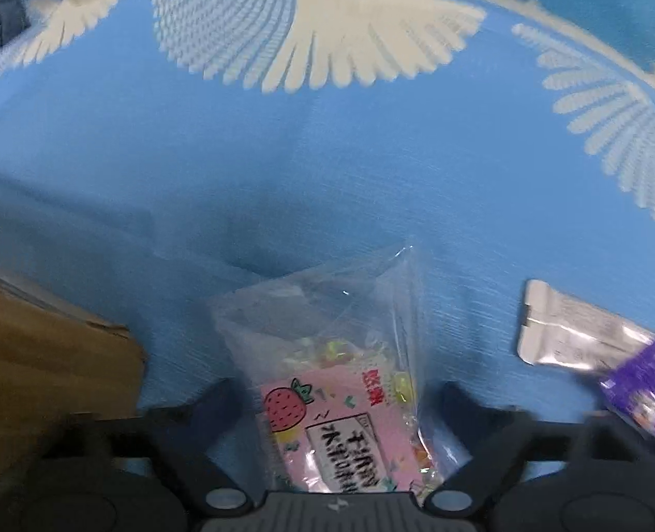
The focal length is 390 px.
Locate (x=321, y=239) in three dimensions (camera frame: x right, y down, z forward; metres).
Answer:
(-0.003, -0.011, 0.166)

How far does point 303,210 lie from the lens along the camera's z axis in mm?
170

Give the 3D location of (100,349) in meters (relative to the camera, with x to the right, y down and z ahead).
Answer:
(-0.078, 0.027, 0.114)

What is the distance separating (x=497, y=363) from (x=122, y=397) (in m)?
0.15

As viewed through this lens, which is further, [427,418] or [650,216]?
[650,216]

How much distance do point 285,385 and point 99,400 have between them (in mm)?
69

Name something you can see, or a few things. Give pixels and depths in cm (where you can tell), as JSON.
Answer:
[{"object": "clear candy bag", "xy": [337, 387]}, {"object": "blue patterned cloth", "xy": [300, 165], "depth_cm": 17.8}]

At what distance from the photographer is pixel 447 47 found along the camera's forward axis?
20.1cm

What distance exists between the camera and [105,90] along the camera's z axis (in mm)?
206

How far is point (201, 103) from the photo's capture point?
19.6cm

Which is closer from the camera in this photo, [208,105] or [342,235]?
[342,235]

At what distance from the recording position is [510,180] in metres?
0.17

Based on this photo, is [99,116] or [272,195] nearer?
[272,195]

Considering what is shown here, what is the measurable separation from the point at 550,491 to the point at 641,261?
0.565 ft

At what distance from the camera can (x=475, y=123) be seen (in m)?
0.18

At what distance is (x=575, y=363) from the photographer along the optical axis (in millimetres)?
140

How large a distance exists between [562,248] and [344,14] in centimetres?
19.3

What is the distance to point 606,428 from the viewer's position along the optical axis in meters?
0.07
